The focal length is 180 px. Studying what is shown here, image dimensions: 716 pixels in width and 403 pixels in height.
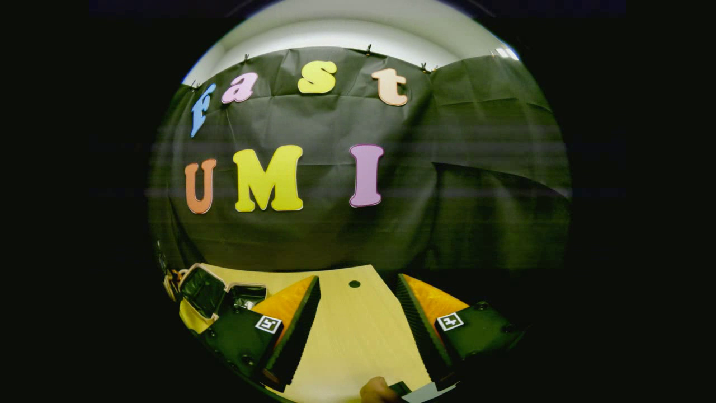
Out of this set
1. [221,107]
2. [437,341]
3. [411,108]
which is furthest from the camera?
[411,108]

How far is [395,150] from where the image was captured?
0.847 meters

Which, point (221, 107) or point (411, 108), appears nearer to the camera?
point (221, 107)

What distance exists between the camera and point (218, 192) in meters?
0.686

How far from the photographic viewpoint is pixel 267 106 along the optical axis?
0.638m

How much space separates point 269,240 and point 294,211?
208 millimetres

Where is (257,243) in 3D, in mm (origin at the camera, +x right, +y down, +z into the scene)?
(-473, 135, 799)

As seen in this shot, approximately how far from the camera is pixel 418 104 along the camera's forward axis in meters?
0.809

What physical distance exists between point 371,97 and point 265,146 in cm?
58.7

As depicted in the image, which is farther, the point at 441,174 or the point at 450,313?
the point at 441,174

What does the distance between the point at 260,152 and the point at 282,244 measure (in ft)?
1.634

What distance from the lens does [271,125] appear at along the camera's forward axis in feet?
2.199

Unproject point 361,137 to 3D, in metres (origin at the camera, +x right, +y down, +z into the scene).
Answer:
(0.034, -0.428, 0.788)

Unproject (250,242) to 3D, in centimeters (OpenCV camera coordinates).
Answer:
(-50.8, 12.9, 78.9)

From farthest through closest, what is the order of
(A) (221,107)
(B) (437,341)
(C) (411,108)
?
(C) (411,108) > (A) (221,107) > (B) (437,341)

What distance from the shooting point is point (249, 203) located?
2.411 feet

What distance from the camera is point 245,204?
729 mm

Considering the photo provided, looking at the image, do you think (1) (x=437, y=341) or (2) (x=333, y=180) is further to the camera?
(2) (x=333, y=180)

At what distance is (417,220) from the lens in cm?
97.6

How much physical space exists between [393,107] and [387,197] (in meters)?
0.551

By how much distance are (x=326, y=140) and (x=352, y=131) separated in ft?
0.434

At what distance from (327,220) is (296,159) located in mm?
348

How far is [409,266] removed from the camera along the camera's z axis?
3.428 ft
